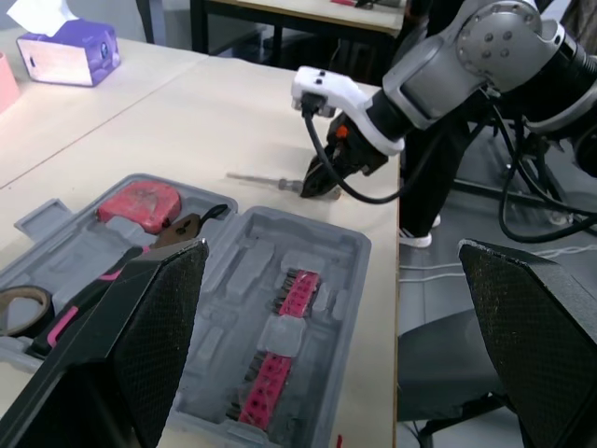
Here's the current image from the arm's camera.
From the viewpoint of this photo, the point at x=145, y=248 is 289 mm away.
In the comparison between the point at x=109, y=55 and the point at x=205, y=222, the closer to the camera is the point at x=205, y=222.
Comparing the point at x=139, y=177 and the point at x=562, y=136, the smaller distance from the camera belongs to the point at x=562, y=136.
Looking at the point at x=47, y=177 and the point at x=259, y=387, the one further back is the point at x=47, y=177.
